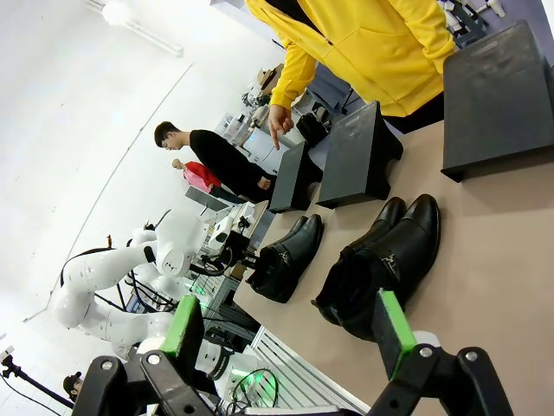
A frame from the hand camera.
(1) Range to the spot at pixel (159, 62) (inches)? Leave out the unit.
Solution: 179.0
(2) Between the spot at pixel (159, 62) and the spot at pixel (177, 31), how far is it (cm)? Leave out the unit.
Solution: 61.8
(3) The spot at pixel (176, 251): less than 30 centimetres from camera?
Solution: no
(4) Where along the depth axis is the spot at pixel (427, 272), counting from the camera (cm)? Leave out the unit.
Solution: 46.5
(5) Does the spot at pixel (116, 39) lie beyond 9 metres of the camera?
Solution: no
